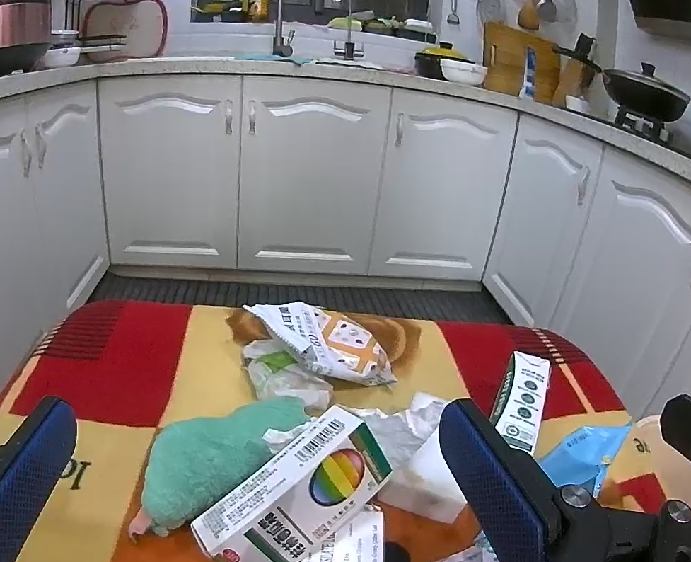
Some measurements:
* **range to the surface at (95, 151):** 1.128 meters
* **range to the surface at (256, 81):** 1.167 meters
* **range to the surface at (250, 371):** 0.343 meters
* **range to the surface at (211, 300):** 1.354 meters
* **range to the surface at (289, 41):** 1.500 meters
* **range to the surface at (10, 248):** 0.687 meters
